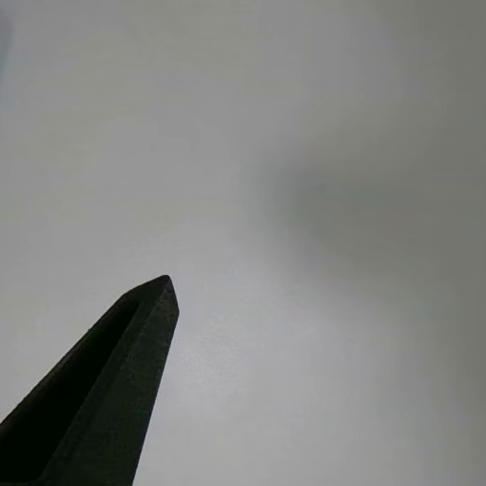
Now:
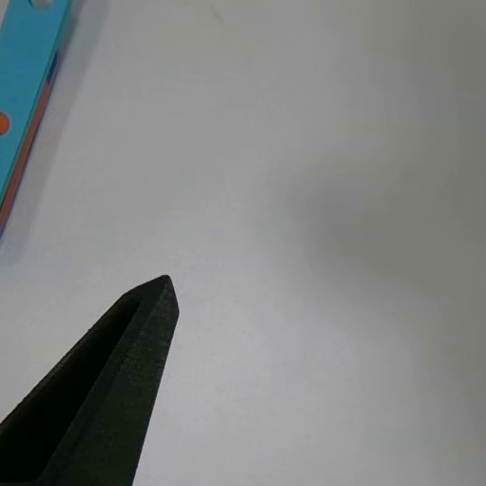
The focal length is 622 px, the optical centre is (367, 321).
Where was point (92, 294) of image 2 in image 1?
[27, 339]
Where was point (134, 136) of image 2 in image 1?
[55, 167]
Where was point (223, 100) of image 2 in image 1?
[148, 121]
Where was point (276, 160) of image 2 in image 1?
[211, 182]
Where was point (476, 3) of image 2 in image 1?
out of view
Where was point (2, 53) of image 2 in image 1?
out of view
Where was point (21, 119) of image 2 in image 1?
out of view
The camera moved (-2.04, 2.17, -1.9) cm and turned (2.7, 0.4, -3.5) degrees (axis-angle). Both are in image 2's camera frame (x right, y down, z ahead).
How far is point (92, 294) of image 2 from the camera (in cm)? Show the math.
Match in image 1: (27, 339)
Lens distortion: small
With the camera's turn undone = (27, 339) rotated by (-2.7, -0.4, 3.5) degrees = (19, 347)
Parallax in x = 19 − 92 = -73 px
Pixels from centre = 19 − 367 = -348 px
Depth = (focal length × move right − pixels from centre × move ahead) ÷ parallax = (622 × (-2.04) − (-348) × (-1.9)) ÷ (-73) = (-1268.88 − 661.2) ÷ (-73) = -1930.08 ÷ (-73) = 26.4 cm
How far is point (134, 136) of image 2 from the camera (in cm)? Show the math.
Match in image 1: (55, 167)
Lens distortion: small
With the camera's turn undone = (55, 167) rotated by (-2.7, -0.4, 3.5) degrees = (62, 179)
Parallax in x = 62 − 134 = -72 px
Pixels from centre = 62 − 367 = -305 px
Depth = (focal length × move right − pixels from centre × move ahead) ÷ parallax = (622 × (-2.04) − (-305) × (-1.9)) ÷ (-72) = (-1268.88 − 579.5) ÷ (-72) = -1848.38 ÷ (-72) = 25.7 cm
